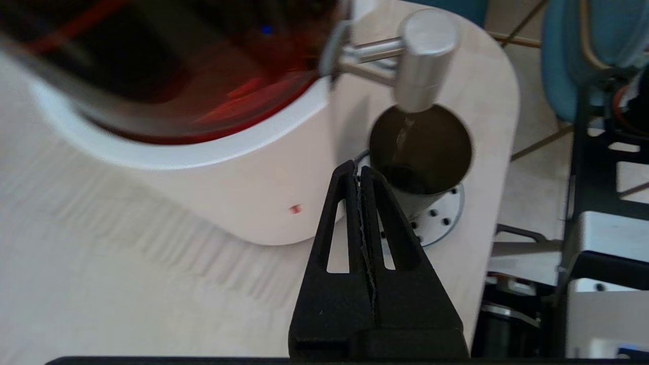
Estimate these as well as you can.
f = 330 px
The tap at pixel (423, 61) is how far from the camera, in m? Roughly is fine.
About 0.15 meters.

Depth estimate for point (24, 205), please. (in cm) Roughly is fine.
The depth is 46 centimeters.

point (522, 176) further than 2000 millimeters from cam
No

